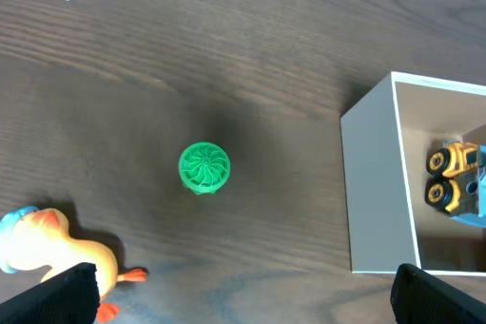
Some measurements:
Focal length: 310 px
If the box near (419, 112) were shoved to the left across the picture, would it head toward the edge or the middle?
Options: the edge | the middle
Answer: the middle
Should the camera swing right or left to bring the box near (419, 112) toward the centre of the view?
Options: right | left
Answer: right
Which direction, right or left, do you sweep the yellow duck toy near (32, 243) to get it closer to the gripper, as the camera sees it?
Options: right | left
Answer: right
If a pointer moved straight across the picture from right to left, would it pass the yellow duck toy near (32, 243) before the green round toy near (204, 160)?
Options: no | yes
Answer: no
